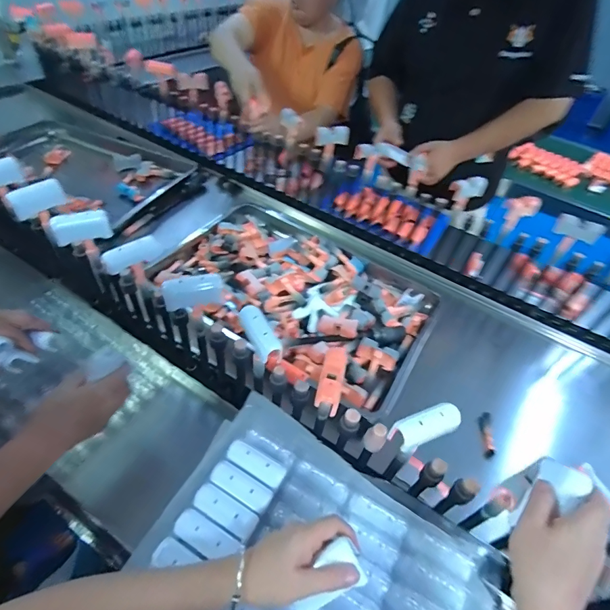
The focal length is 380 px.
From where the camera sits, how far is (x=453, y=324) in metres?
1.066

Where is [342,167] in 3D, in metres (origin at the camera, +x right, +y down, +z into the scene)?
(0.095, -0.349, 0.971)

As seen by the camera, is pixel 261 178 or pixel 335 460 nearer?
pixel 335 460

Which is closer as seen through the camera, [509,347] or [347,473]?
[347,473]

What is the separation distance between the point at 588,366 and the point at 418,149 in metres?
0.690

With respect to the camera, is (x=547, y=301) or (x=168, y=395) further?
(x=547, y=301)

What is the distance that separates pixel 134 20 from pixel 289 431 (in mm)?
1783

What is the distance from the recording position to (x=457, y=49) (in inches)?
38.87

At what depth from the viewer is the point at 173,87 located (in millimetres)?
1155

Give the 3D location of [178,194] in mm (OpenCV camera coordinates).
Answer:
(-353, -308, 1066)

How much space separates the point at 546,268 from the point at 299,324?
0.572 meters

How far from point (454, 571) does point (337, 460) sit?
17.3 cm

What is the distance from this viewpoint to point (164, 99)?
1159 millimetres

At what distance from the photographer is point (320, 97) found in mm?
1241

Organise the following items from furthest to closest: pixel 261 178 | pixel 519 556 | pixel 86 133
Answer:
1. pixel 86 133
2. pixel 261 178
3. pixel 519 556

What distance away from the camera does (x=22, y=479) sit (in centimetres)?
42.5

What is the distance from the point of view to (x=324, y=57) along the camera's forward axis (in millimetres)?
1203

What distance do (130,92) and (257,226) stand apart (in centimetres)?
68.5

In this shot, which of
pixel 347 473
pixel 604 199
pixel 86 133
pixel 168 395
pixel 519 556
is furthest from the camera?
pixel 604 199

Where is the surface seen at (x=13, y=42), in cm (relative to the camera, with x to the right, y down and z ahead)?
(-113.8, -102.7, 149.8)

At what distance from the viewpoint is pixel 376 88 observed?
3.938 ft

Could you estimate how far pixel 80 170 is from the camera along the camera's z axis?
1.410 m

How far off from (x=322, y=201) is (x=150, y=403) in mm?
681
